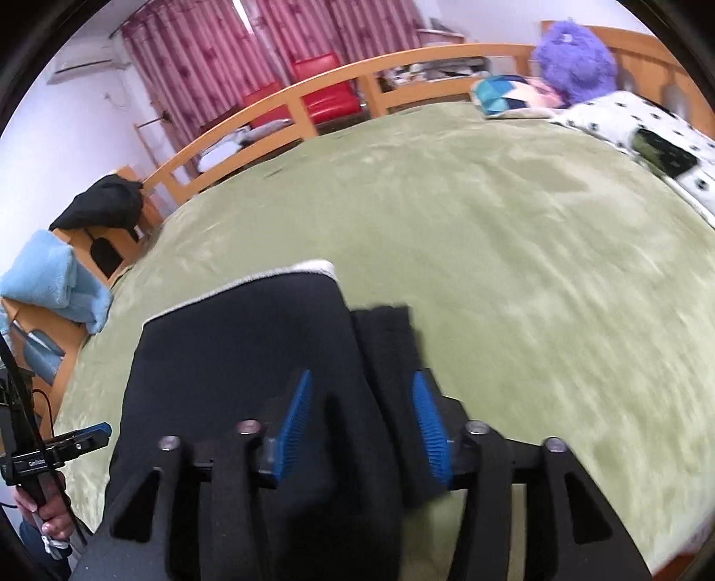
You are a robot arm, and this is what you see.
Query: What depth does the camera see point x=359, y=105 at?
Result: 56.0 inches
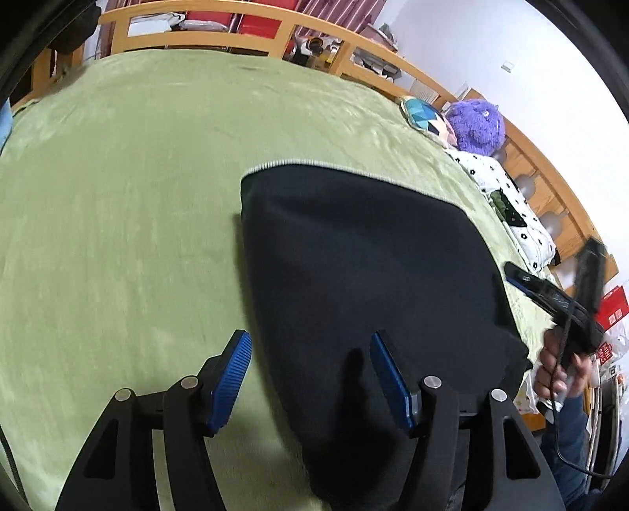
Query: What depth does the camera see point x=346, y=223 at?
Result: 7.7 inches
